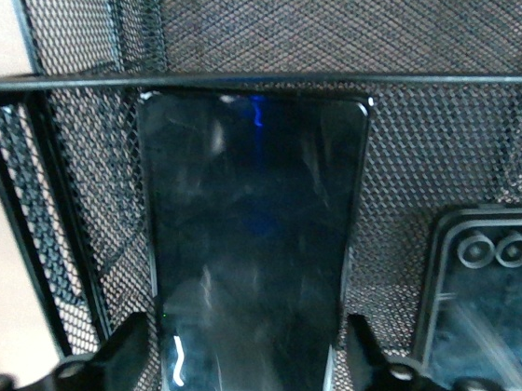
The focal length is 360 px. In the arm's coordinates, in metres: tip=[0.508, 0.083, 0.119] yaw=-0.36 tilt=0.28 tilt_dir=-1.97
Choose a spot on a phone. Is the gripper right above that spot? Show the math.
Phone: at (494, 320)
Going straight down, the gripper lands at: (250, 325)
Offset right in the picture ~ 0.092 m
Offset up in the picture ~ 0.022 m
Picture right, in the arm's axes = (cos(yaw), sin(yaw)) = (cos(-0.36), sin(-0.36)) = (0.936, -0.352)
Picture up, in the arm's axes = (-sin(yaw), cos(yaw)) = (0.352, 0.936)
Move = offset right * picture right + offset up * picture up = 0.092 * (0.936, -0.352) + 0.022 * (0.352, 0.936) = (0.094, -0.012) m
Target = tip + move = (0.508, 0.083) + (0.094, -0.012) = (0.602, 0.071) m
Distance to move = sqrt(0.094**2 + (-0.012)**2) = 0.095 m
Lined up (within 0.02 m)? 0.095 >= 0.02, so no
